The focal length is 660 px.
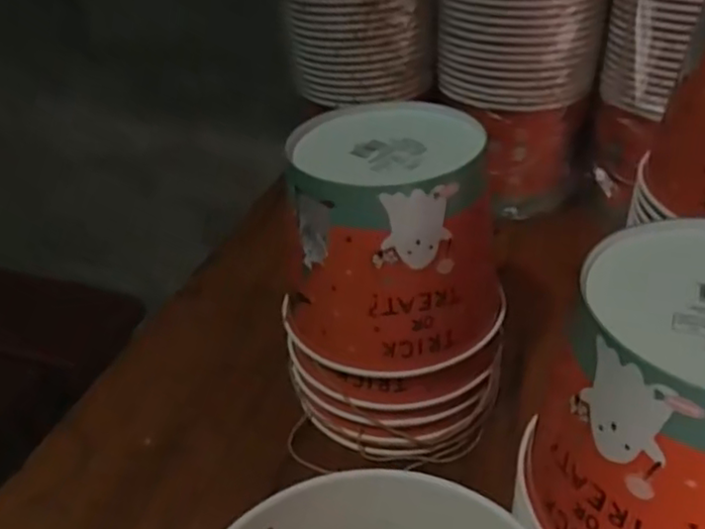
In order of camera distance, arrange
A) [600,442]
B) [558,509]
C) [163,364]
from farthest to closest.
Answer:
[163,364], [558,509], [600,442]

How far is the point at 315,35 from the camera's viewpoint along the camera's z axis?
67.5 cm

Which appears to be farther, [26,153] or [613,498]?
[26,153]

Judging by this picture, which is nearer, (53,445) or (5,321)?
(53,445)

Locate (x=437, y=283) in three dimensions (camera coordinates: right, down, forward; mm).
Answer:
(53, 12, 417)

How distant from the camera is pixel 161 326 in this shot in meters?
0.629

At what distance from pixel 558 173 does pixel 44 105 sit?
3.011 ft

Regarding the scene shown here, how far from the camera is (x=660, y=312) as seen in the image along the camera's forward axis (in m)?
0.297

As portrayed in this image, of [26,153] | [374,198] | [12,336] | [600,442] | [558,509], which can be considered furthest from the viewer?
[26,153]

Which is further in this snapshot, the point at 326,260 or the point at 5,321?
the point at 5,321

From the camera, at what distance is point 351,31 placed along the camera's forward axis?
660 millimetres

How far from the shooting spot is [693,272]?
316mm

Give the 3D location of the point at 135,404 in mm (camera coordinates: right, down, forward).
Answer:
(-177, 114, 541)

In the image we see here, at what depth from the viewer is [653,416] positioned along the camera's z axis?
10.44 inches

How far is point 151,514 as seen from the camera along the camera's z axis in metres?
0.467

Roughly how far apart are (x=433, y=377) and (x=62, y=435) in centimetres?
29.0

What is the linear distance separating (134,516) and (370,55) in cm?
47.5

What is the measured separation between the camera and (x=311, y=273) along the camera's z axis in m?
0.433

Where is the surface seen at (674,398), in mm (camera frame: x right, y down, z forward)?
(124, 52, 255)

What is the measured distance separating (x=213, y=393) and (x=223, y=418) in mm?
27

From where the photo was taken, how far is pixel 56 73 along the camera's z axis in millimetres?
1138

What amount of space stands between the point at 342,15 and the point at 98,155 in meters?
0.769

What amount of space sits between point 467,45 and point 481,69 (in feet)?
0.092
